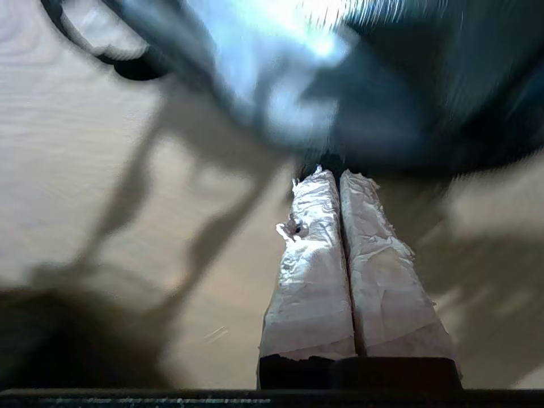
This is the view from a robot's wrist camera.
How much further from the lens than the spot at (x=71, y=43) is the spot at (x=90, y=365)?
12.0 cm
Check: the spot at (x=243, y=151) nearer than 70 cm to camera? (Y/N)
Y
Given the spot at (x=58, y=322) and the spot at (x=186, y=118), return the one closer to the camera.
the spot at (x=186, y=118)
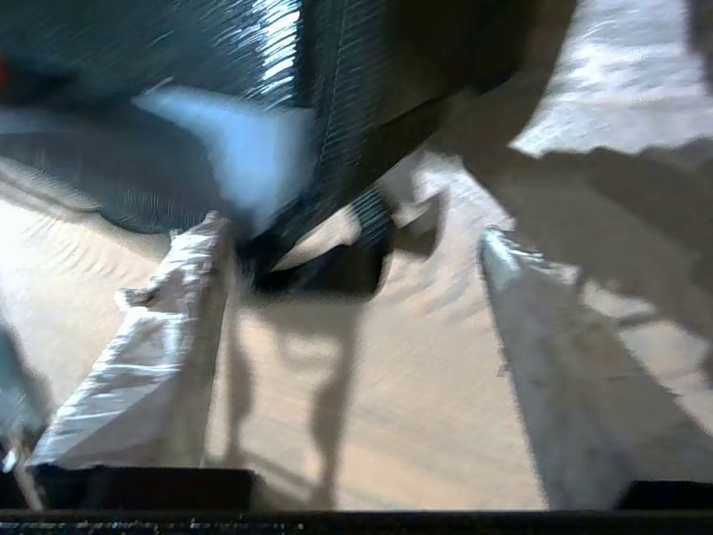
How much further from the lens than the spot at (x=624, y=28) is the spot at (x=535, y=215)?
3.5 cm
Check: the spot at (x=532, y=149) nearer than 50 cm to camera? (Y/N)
Y
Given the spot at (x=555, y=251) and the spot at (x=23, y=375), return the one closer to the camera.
the spot at (x=555, y=251)
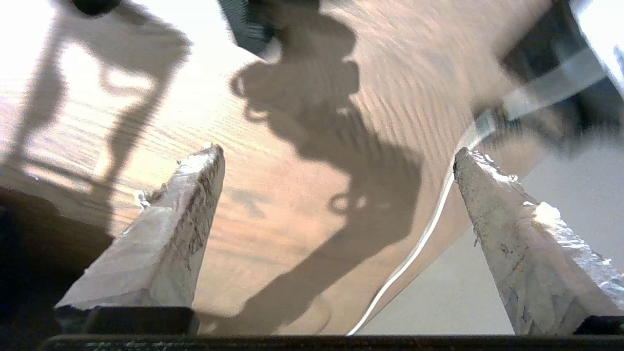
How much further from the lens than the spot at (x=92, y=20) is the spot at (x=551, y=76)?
11.6 cm
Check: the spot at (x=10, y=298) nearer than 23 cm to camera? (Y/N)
N
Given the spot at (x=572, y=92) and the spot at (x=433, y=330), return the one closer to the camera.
the spot at (x=572, y=92)
